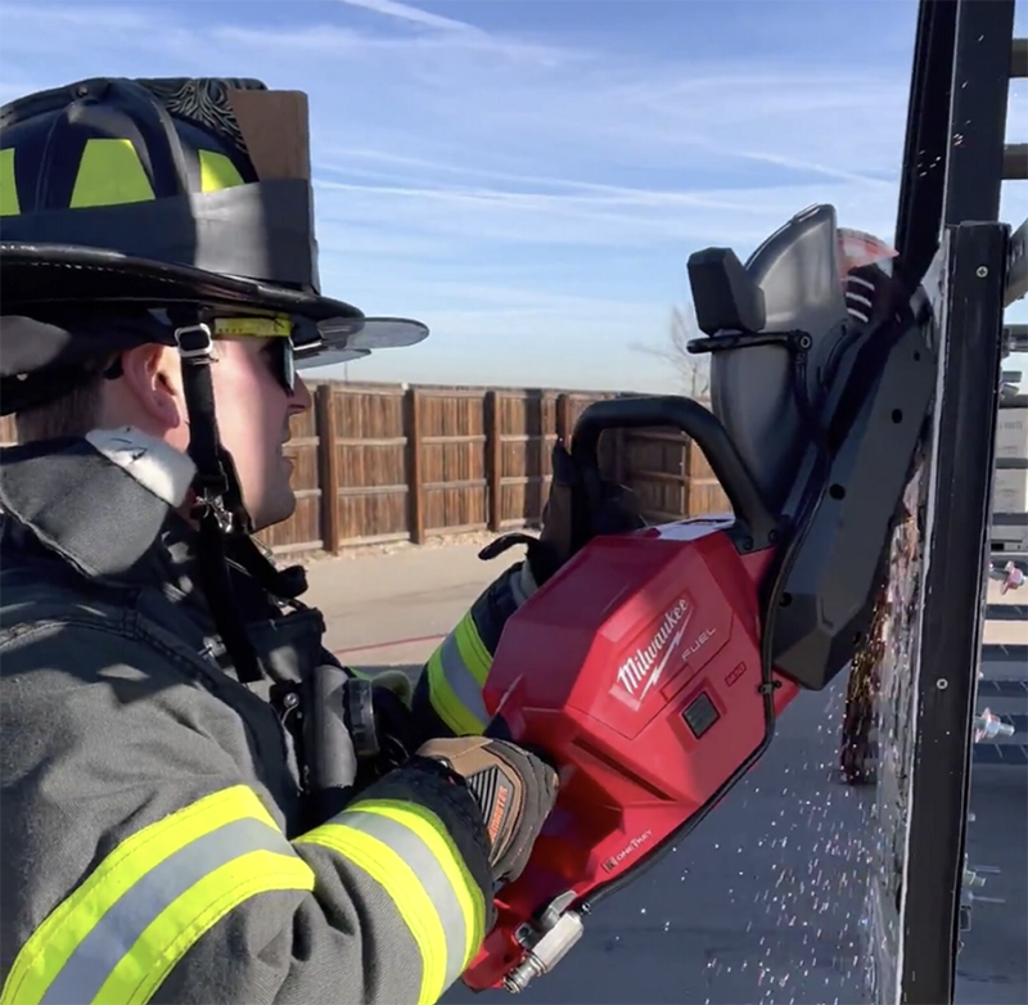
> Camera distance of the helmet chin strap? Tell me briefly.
It's 115 centimeters away.
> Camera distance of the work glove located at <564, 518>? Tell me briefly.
It's 141 centimeters away.
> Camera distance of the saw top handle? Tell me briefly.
It's 126 centimeters away.
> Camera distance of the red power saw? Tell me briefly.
It's 125 centimeters away.
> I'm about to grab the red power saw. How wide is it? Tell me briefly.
25 centimeters, roughly.
